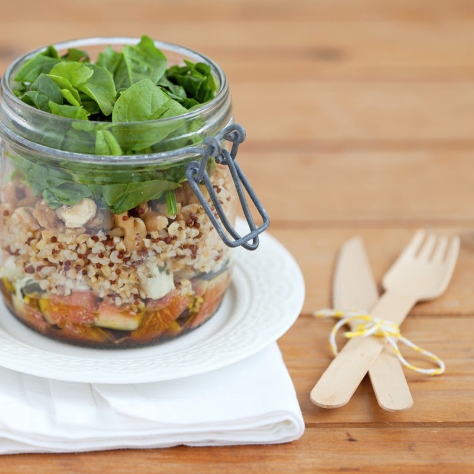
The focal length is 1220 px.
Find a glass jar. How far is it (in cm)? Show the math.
Pixel: (109, 217)
Endpoints: (83, 39), (128, 345)
Size in pixels = sqrt((128 - 83)^2 + (345 - 39)^2) = 309 px
Actual size: about 14.1 cm
Distance from the camera = focal length * actual size / size in pixels = 1220 * 14.1 / 309 = 55.7 cm
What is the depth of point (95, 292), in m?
0.56
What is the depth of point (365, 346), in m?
0.59
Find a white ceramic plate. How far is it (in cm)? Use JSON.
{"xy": [41, 356], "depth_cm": 55.7}
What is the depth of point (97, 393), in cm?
55.5
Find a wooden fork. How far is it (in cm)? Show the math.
Pixel: (393, 307)
Endpoints: (320, 405), (453, 236)
Size in pixels = sqrt((453 - 320)^2 + (405 - 236)^2) = 215 px
Actual size: about 11.4 cm
Distance from the camera = focal length * actual size / size in pixels = 1220 * 11.4 / 215 = 64.7 cm
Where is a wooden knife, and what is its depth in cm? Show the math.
Pixel: (364, 299)
Endpoints: (343, 243), (398, 410)
Size in pixels = sqrt((398 - 343)^2 + (410 - 243)^2) = 176 px
Actual size: about 9.2 cm
Distance from the camera = focal length * actual size / size in pixels = 1220 * 9.2 / 176 = 63.8 cm
